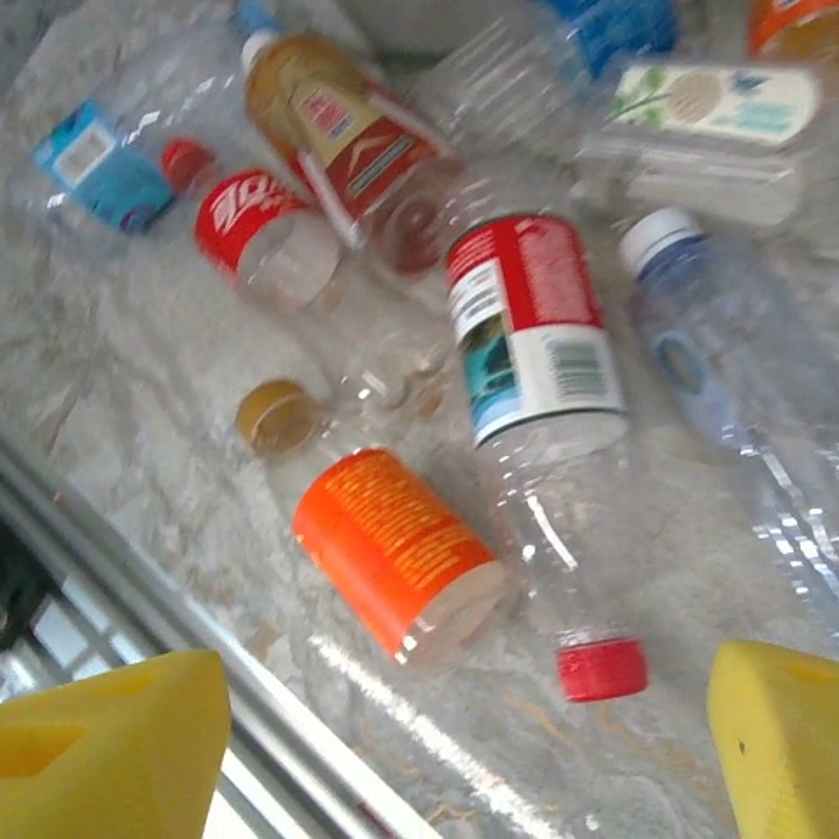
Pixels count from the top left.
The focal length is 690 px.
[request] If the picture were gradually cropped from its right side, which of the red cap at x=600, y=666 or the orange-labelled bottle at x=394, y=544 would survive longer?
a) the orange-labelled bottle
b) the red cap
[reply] a
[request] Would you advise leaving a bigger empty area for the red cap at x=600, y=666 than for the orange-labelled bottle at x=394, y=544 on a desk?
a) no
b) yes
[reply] a
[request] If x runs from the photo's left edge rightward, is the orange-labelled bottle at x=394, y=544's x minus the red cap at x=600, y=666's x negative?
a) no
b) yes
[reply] b
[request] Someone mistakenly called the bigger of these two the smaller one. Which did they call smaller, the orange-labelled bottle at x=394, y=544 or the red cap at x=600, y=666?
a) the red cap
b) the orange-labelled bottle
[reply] b
